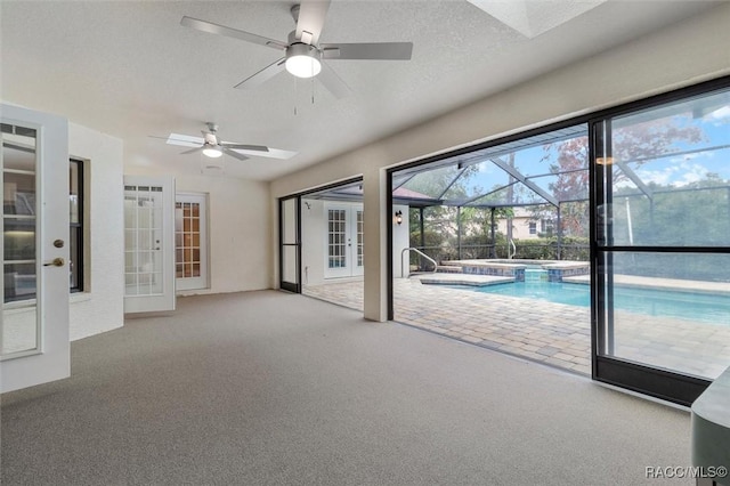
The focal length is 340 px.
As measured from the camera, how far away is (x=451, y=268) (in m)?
10.5

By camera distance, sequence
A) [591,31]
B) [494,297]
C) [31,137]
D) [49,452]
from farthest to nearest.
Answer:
[494,297] > [31,137] > [591,31] > [49,452]

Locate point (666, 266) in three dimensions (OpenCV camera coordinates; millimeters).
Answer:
(2177, 169, 2432)

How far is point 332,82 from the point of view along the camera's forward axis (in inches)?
92.4

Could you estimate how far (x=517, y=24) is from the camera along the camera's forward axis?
2.19m

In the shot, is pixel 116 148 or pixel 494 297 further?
pixel 494 297

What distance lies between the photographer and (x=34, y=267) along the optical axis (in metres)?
2.67

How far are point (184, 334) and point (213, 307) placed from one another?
68.3 inches

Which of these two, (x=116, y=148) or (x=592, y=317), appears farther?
(x=116, y=148)

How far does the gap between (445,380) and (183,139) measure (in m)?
3.95

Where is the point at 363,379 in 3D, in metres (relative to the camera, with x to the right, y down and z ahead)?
(-0.01, 1.13, 2.80)

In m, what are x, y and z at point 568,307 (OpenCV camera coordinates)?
(3.37, 1.07, 5.57)

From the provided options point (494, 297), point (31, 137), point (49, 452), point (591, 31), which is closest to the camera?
point (49, 452)

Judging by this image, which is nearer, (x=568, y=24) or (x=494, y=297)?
(x=568, y=24)

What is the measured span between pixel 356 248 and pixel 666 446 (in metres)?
8.11

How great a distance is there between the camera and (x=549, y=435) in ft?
6.51

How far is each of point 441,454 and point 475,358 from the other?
159 centimetres

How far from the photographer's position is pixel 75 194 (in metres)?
4.24

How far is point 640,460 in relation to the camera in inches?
68.9

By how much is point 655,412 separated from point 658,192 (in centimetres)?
152

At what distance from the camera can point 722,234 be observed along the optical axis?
7.09 ft

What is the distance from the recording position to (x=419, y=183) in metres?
12.9

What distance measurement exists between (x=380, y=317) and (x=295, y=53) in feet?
11.7
